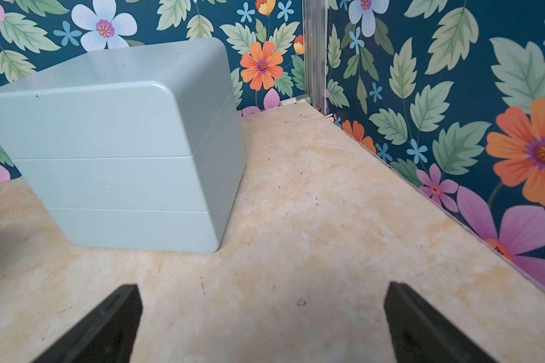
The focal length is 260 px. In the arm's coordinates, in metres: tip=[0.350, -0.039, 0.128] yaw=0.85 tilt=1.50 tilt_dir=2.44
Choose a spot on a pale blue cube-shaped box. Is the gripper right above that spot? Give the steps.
Pale blue cube-shaped box: pixel (121, 157)
Spot straight below the gripper: below the picture
Error right in the picture ≈ -0.108 m
Error up in the picture ≈ 0.120 m
Picture right, in the arm's axes = (cos(yaw), sin(yaw)) = (cos(0.85), sin(0.85)) = (0.660, 0.751)
Picture up, in the arm's axes = (-sin(yaw), cos(yaw)) = (-0.751, 0.660)
Move = error right × picture right + error up × picture up = -0.108 × (0.660, 0.751) + 0.120 × (-0.751, 0.660) = (-0.161, -0.002) m
New position = tip + move = (0.350, -0.039) + (-0.161, -0.002) = (0.189, -0.041) m
Length of the move = √((-0.161)² + (-0.002)²) = 0.161 m
Lined up (within 0.02 m)? 0.161 ≥ 0.02, so no
